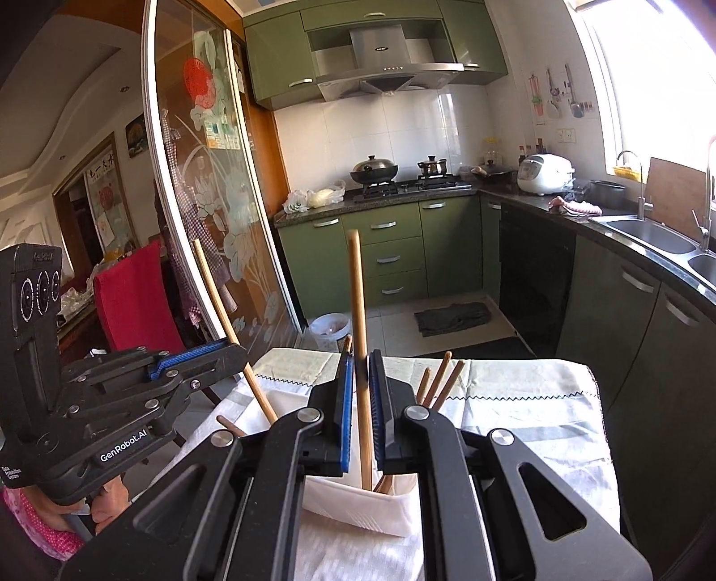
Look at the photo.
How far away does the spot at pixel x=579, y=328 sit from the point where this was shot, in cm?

75.5

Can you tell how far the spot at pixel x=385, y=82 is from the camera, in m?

1.410

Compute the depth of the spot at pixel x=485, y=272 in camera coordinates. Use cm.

166.8

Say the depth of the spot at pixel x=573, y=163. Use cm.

106.8

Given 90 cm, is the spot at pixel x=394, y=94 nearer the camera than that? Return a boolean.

false

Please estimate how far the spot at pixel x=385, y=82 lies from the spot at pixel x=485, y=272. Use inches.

56.5

